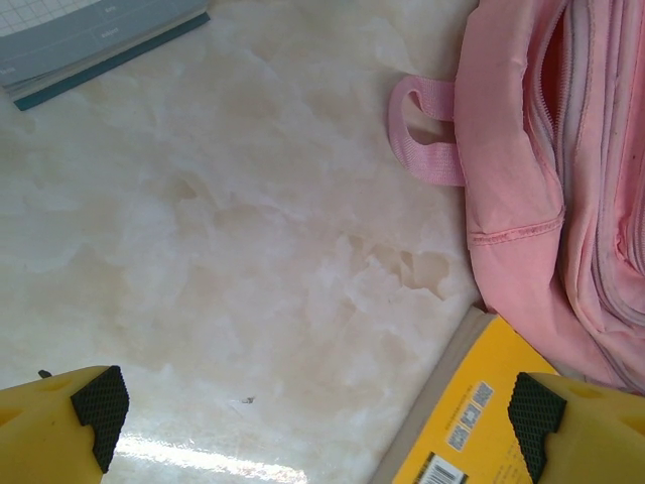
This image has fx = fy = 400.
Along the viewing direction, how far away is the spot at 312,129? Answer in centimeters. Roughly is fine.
21 cm
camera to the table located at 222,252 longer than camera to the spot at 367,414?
nope
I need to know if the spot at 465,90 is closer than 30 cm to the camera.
yep
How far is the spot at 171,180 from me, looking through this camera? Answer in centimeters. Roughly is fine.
18 cm
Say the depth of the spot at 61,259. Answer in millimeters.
167 mm
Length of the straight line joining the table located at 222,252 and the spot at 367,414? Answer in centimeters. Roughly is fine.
13 cm
